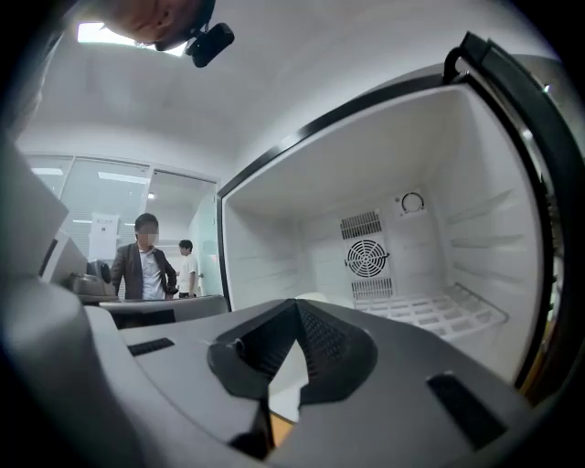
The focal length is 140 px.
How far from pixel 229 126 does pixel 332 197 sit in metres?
2.85

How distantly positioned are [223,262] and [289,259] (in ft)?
0.52

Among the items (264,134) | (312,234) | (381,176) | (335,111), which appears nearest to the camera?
(335,111)

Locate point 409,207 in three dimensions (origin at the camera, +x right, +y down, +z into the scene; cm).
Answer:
(23.0, -5.2, 23.5)

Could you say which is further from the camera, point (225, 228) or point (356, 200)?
point (356, 200)

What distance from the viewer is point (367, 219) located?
28.3cm

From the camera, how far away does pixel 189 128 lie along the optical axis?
5.103 ft

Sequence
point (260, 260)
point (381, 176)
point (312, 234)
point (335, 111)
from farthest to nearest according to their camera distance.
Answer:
point (312, 234)
point (260, 260)
point (381, 176)
point (335, 111)

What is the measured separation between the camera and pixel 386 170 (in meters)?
0.18

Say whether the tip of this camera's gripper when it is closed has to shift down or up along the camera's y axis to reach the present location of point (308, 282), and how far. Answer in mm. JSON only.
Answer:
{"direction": "down", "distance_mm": 79}

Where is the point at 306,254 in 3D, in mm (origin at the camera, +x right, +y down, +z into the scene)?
(27, 59, 361)

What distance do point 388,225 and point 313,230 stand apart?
179 millimetres

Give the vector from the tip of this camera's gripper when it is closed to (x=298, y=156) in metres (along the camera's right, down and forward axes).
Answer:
(0.009, -0.143, 0.045)

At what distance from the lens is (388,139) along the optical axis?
0.12m

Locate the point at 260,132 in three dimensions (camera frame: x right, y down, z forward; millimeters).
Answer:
(-472, -1291, 1540)

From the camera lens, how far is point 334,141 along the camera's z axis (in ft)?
0.43

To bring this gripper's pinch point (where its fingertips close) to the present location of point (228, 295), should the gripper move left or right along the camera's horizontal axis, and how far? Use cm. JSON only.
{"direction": "left", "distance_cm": 10.6}

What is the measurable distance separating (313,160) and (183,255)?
8.513 ft

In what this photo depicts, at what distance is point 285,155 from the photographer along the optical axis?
152 millimetres

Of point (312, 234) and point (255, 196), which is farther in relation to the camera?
point (312, 234)

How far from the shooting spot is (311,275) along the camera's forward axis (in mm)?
350

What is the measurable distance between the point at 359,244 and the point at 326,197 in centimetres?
12.7

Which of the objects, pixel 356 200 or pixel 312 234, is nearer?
pixel 356 200

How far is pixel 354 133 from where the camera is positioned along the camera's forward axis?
0.398 feet

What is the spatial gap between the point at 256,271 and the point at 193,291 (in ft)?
7.66

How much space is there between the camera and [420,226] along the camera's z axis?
8.68 inches

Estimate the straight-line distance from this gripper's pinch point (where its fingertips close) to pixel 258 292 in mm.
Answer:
161
